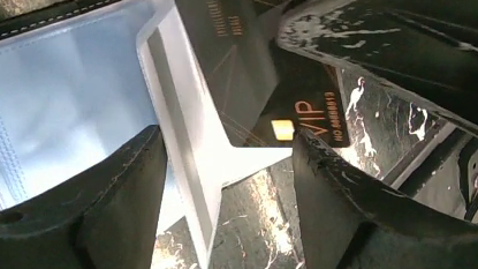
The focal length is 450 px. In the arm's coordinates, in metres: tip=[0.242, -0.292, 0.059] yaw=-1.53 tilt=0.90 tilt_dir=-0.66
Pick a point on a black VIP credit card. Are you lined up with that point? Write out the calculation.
Black VIP credit card: pixel (271, 91)
Spot straight below the gripper: (188, 118)
Offset right in the picture ~ 0.029 m
Offset up in the picture ~ 0.008 m
Picture right, in the arm's axes = (cos(yaw), sin(yaw)) = (cos(-1.53), sin(-1.53)) = (0.041, -0.999)
Picture up, in the arm's axes = (-sin(yaw), cos(yaw)) = (0.999, 0.041)
Move = offset right * picture right + offset up * picture up = 0.029 * (0.041, -0.999) + 0.008 * (0.999, 0.041) = (0.009, -0.029) m
Goal = tip + move = (0.242, -0.292) + (0.009, -0.029) = (0.251, -0.321) m
Distance to move = sqrt(0.009**2 + (-0.029)**2) = 0.030 m
Lined up (within 0.02 m)? 0.030 >= 0.02, so no
